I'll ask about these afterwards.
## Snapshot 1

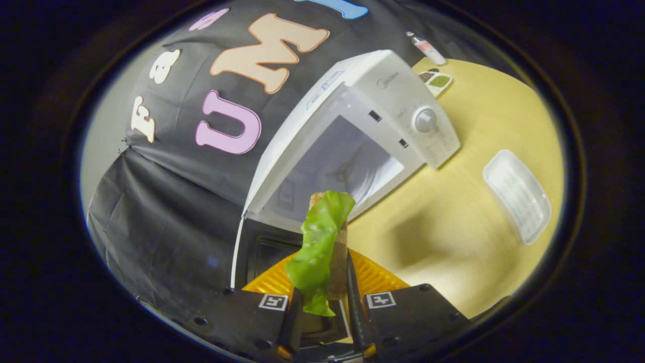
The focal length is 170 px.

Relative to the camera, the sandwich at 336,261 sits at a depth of 4.3 inches.
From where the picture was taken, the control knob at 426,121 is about 7.0 inches away.
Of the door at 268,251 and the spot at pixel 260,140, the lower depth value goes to the door at 268,251.
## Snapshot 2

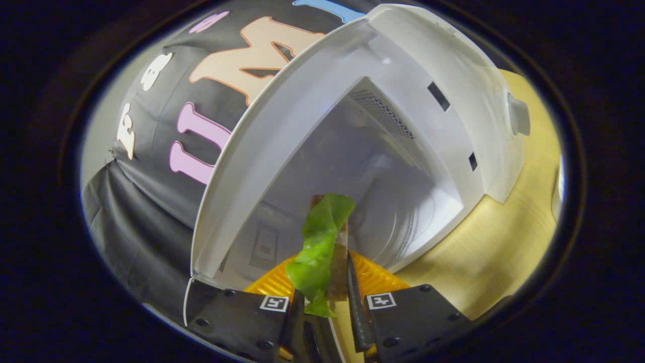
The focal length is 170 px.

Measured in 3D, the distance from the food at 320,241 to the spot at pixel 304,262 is 0.8 inches.
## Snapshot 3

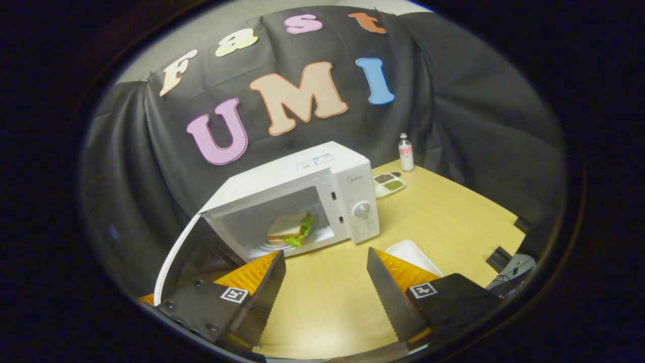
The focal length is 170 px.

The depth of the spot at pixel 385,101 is 25.7 inches.
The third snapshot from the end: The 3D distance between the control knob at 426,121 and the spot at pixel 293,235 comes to 14.2 inches.
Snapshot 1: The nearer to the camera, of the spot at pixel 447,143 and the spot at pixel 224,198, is the spot at pixel 447,143.
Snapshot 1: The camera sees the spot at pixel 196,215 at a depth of 26.8 inches.
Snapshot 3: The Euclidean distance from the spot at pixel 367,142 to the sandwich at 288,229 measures 23.0 inches.
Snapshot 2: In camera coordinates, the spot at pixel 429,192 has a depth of 7.1 inches.
